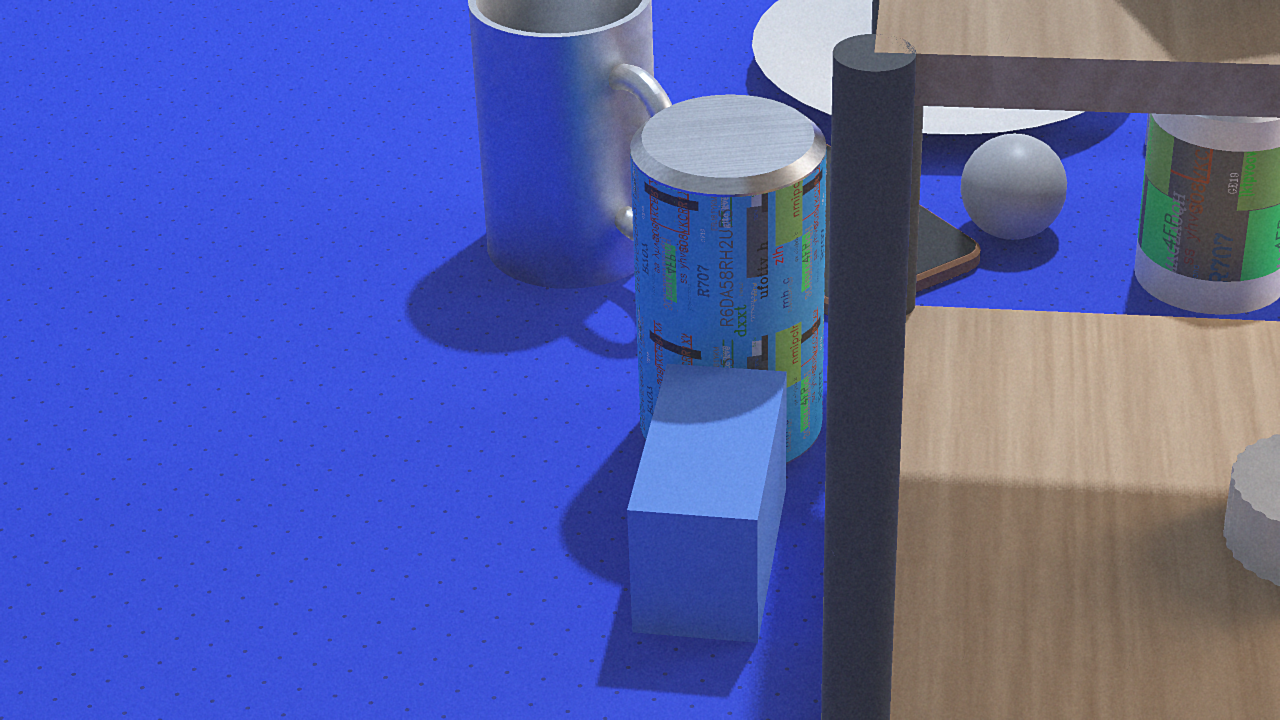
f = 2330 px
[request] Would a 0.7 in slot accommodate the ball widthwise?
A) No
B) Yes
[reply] A
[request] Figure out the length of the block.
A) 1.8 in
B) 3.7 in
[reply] B
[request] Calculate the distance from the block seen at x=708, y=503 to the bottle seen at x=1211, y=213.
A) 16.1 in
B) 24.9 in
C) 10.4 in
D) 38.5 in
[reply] C
